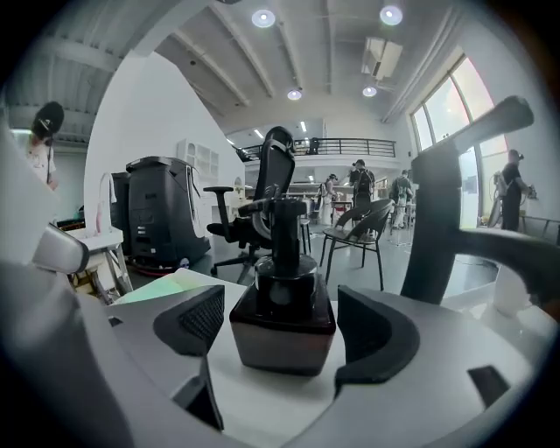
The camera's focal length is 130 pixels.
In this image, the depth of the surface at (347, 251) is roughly 161 centimetres.
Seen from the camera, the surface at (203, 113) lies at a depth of 230 centimetres.
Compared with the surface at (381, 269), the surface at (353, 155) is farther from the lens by 378 centimetres.
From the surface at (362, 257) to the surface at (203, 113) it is 405 centimetres.
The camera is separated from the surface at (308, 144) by 518 centimetres.
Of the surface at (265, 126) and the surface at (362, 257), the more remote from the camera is the surface at (265, 126).
